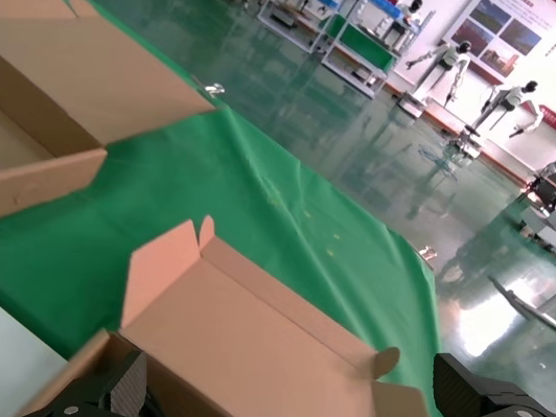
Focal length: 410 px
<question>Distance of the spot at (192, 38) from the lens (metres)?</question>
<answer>3.27 meters.</answer>
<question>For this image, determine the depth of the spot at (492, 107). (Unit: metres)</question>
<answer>4.79 meters.</answer>
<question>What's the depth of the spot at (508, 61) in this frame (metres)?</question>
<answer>5.01 meters.</answer>
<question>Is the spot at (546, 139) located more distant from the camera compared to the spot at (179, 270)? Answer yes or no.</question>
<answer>Yes.</answer>
